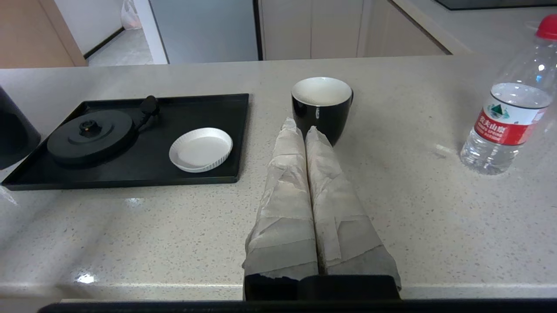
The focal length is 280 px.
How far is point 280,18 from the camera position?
5.211 ft

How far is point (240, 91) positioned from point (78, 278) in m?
0.41

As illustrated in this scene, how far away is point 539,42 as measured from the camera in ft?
1.01

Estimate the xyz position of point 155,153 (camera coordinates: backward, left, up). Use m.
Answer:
(-0.446, 0.201, 0.006)

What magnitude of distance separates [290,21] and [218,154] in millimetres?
1406

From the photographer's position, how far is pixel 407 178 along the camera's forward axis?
40.2 cm

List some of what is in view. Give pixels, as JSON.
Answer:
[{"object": "cup", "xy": [322, 104]}]

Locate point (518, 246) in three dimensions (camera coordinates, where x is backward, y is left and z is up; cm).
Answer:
(-32.4, -27.5, -10.4)

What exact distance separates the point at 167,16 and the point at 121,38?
8.422 ft

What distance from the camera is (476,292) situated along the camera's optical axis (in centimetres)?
29.4

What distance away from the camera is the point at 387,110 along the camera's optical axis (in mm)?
520

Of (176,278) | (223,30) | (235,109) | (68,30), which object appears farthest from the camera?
(68,30)

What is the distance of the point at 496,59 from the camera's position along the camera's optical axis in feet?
2.10

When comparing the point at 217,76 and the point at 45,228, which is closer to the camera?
the point at 45,228

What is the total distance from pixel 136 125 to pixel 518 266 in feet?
1.89

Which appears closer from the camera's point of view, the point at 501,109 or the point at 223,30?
the point at 501,109

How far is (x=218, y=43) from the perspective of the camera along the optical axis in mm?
1627

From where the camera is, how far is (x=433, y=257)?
316mm
